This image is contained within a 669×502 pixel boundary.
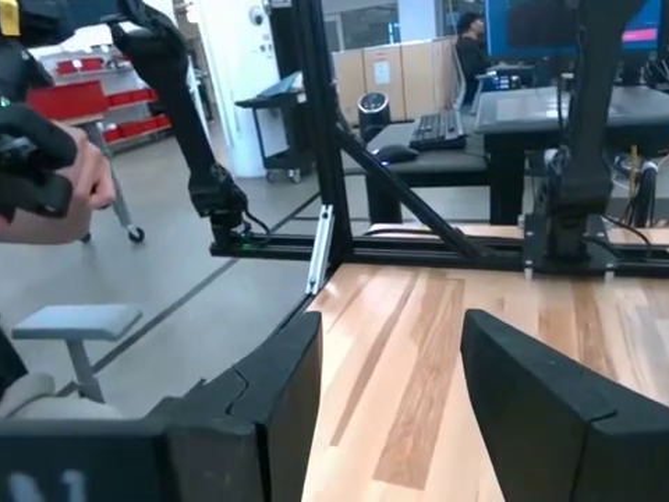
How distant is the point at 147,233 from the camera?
378.0 cm

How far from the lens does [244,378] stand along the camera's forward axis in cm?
6.9

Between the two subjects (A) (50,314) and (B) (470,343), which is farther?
(A) (50,314)

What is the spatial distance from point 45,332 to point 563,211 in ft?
3.204

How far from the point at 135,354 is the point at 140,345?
0.079m

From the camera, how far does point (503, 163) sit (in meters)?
1.028

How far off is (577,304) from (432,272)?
0.220 m

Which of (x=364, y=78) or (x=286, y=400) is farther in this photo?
(x=364, y=78)

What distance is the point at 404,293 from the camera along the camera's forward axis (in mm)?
678

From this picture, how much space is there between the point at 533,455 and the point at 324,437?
0.406m

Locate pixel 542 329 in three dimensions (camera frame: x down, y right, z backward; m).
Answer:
(0.098, 0.259, -0.547)

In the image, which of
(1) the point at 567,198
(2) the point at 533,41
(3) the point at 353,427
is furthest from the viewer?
(2) the point at 533,41

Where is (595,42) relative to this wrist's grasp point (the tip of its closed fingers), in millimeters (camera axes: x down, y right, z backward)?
(-251, 276, -378)

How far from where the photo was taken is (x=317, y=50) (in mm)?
658

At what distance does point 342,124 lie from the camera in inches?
27.82

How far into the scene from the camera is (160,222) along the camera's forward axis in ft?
13.133

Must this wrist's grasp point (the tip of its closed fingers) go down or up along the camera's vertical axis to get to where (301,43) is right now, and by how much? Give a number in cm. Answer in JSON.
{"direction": "up", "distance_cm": 32.0}

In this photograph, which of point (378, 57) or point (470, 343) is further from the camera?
point (378, 57)

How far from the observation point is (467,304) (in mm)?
625

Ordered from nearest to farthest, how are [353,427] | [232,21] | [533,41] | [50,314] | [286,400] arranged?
[286,400] < [353,427] < [50,314] < [533,41] < [232,21]

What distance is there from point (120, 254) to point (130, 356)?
1494mm

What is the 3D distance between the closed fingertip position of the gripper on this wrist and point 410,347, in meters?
0.465

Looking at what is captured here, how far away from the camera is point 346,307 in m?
0.664

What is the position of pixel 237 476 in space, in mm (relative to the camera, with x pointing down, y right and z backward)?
(25, -11, -51)

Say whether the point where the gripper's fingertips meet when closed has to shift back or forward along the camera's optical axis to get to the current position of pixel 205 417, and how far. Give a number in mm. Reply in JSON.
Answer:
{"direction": "back", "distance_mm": 50}

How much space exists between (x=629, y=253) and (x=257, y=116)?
403.6 cm

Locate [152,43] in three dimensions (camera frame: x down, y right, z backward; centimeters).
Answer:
(-29.7, -26.0, -65.5)
